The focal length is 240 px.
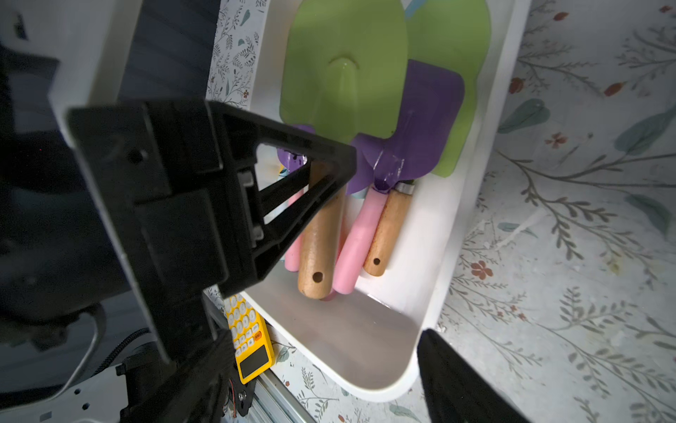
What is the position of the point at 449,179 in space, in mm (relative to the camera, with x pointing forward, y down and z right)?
(206, -23, 107)

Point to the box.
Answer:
[457,219]

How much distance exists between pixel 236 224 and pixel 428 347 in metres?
0.080

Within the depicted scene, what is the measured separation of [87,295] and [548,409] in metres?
0.266

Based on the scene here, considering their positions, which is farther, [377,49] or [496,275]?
[496,275]

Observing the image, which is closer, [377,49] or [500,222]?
[377,49]

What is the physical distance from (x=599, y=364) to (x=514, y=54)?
0.186 m

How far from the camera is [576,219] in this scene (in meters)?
0.160

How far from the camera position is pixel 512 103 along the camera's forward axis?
0.605 ft

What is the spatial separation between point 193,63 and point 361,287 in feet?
1.971

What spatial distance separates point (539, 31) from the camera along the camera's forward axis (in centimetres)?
17.7

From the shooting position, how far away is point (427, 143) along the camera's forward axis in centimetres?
18.6

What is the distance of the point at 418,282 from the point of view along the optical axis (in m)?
0.219

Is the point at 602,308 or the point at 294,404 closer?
the point at 602,308

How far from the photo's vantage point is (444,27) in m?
0.196

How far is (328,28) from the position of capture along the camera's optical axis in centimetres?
12.8

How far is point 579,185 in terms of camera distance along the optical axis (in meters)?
0.160

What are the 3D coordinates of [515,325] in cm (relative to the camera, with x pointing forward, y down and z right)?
(17.7, 8.2, 14.1)
